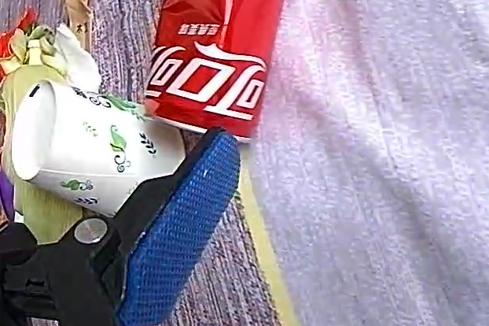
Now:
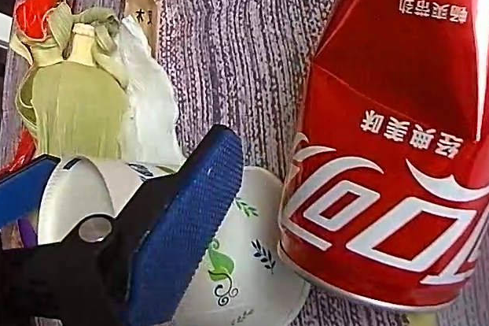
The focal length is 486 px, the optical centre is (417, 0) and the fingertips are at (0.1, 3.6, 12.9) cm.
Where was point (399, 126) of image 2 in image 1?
[194, 27]
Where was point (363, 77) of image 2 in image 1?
[176, 6]
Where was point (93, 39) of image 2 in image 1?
[40, 48]
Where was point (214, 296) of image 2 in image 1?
[114, 163]
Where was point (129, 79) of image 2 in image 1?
[67, 68]
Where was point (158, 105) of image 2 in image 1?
[87, 78]
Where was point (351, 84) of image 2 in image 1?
[173, 12]
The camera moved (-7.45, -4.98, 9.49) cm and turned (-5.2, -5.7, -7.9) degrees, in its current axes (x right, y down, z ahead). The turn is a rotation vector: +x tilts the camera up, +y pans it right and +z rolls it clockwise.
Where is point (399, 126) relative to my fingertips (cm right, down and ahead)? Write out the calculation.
Match in image 1: (194, 27)
Lens distortion: large, but it has little effect on this depth
With the camera's turn undone = (194, 27) rotated by (5.2, 5.7, 7.9) degrees = (251, -44)
Disparity in y = -44 - 126 = -170 px
Pixels from centre = -44 - 0 = -44 px
Depth = (focal length * move down - pixels from centre * move ahead) / disparity = (486 * (-4.98) - (-44) * 9.49) / (-170) = (-2420.28 - (-417.56)) / (-170) = -2002.72 / (-170) = 11.8 cm
Right of the camera = (x - centre x) * depth / focal length = (399 - 417) * 11.8 / 486 = -0.4 cm
Down from the camera = (y - centre y) * depth / focal length = (126 - 0) * 11.8 / 486 = 3.1 cm
Offset = (right, down, depth) - fingertips = (-0.4, 3.1, 11.8) - (0.1, 3.6, 12.9) = (-0.5, -0.5, -1.1) cm
If I closed now, would that point be between the fingertips? yes
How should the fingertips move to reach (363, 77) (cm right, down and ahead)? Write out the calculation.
Match in image 1: (176, 6)
Lens distortion: large, but it has little effect on this depth
With the camera's turn undone = (176, 6) rotated by (5.2, 5.7, 7.9) degrees = (237, -66)
Disparity in y = -66 - 77 = -143 px
Pixels from centre = -66 - 0 = -66 px
Depth = (focal length * move down - pixels from centre * move ahead) / disparity = (486 * (-4.98) - (-66) * 9.49) / (-143) = (-2420.28 - (-626.34)) / (-143) = -1793.94 / (-143) = 12.5 cm
Right of the camera = (x - centre x) * depth / focal length = (363 - 417) * 12.5 / 486 = -1.4 cm
Down from the camera = (y - centre y) * depth / focal length = (77 - 0) * 12.5 / 486 = 2.0 cm
Offset = (right, down, depth) - fingertips = (-1.4, 2.0, 12.5) - (0.1, 3.6, 12.9) = (-1.5, -1.6, -0.4) cm
If I closed now, would that point be between the fingertips? maybe
